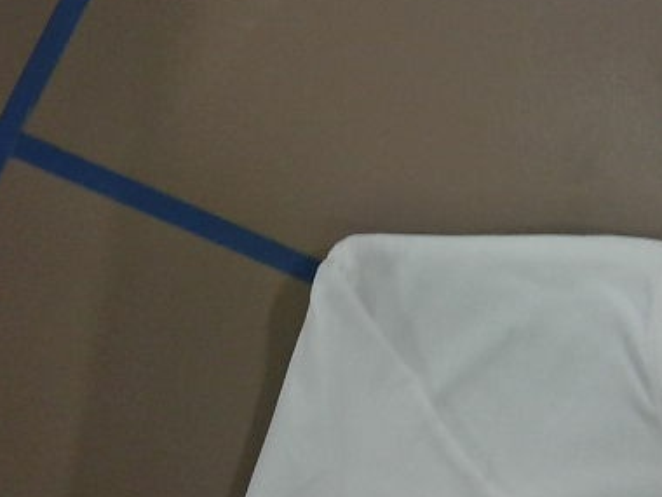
How far into the scene is the spot at (580, 272), counting from the camera in cm? Answer: It's 34.5cm away.
Between the spot at (422, 340) and the spot at (492, 288), how far is it in cm? Answer: ~3.7cm
What distance is the spot at (492, 288) from the camera at in cm? Answer: Close to 33.8cm.
How far is the spot at (81, 16) from me, looking through this camera in cm? Answer: It's about 31.7cm away.
